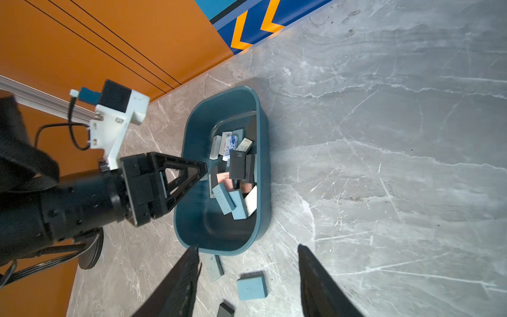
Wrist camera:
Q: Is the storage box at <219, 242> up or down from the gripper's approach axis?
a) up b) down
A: b
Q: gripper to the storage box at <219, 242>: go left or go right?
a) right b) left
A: b
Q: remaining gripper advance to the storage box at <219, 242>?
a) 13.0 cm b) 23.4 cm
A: a
